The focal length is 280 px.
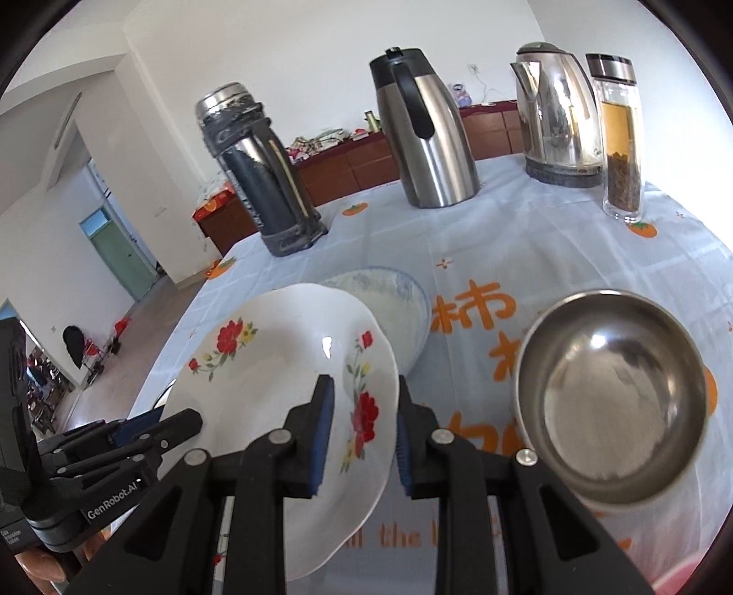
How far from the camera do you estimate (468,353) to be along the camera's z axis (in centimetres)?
20.4

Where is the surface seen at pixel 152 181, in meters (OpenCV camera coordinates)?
(-2.430, -1.550, 2.376)

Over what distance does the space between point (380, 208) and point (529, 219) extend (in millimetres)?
263

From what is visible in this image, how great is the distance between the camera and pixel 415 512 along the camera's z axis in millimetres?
136

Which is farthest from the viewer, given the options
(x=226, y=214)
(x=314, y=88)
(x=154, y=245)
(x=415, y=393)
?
(x=154, y=245)

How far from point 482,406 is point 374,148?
2.011m

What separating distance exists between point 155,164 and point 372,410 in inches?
140.43

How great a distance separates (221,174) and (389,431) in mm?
2823

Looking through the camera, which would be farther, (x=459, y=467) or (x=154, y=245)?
(x=154, y=245)

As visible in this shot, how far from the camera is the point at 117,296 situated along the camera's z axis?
12.961 feet

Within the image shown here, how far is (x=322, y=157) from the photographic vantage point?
1.842 m

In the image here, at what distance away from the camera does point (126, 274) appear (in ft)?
13.820

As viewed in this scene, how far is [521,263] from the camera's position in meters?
0.247

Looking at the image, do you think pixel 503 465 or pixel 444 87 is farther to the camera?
pixel 444 87

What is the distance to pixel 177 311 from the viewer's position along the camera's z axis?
2.940 metres

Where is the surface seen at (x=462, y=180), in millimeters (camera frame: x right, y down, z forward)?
(156, -201, 369)

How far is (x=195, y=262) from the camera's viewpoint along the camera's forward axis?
3170mm
